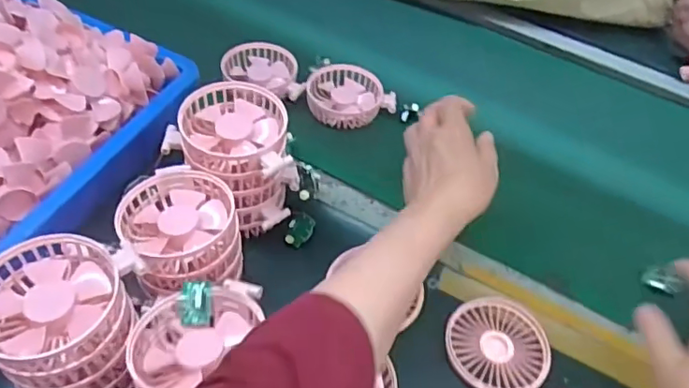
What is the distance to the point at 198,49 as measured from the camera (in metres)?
0.76

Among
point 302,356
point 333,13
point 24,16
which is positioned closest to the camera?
point 302,356

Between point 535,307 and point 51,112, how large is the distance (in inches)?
18.80

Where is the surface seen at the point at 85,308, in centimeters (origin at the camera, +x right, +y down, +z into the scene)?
(-17.1, 7.6, 37.1)

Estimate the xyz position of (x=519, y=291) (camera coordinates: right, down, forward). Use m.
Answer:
(0.163, 0.091, 0.525)

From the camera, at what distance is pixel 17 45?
0.50 meters

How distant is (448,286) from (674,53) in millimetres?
572

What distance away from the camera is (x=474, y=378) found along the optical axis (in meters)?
0.46

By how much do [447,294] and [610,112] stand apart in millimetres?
352

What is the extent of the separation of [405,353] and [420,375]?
0.070ft

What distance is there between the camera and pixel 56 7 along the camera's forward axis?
576mm

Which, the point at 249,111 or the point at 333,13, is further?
the point at 333,13

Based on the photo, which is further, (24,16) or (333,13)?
(333,13)

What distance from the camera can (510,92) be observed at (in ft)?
2.33

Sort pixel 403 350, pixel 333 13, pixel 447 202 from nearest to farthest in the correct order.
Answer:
1. pixel 447 202
2. pixel 403 350
3. pixel 333 13

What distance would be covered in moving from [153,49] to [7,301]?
297 mm

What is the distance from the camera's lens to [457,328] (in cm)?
49.2

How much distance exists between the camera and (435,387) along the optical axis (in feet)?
1.52

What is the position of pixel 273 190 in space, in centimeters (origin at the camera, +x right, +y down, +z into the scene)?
(-6.4, -0.3, 50.6)

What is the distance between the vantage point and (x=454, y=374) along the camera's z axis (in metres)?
0.47

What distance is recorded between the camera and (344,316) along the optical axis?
33.1cm

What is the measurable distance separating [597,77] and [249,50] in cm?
45.6

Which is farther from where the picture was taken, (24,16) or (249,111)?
(24,16)
